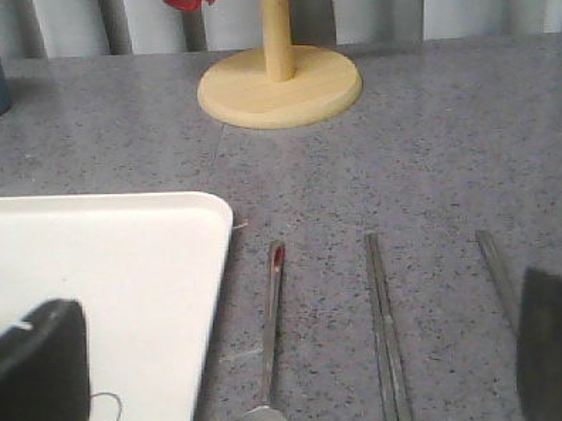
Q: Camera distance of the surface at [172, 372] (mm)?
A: 376 mm
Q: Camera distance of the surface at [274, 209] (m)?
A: 0.487 m
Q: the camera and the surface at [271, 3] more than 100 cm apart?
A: no
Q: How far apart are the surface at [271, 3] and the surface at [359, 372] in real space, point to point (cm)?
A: 34.6 cm
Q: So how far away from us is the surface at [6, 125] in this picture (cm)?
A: 62.2 cm
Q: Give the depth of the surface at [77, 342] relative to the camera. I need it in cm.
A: 11.3 cm
